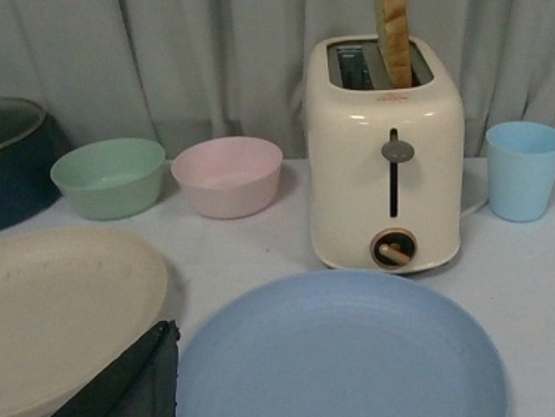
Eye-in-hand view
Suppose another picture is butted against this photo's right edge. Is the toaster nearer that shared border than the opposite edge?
yes
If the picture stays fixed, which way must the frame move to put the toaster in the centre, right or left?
right
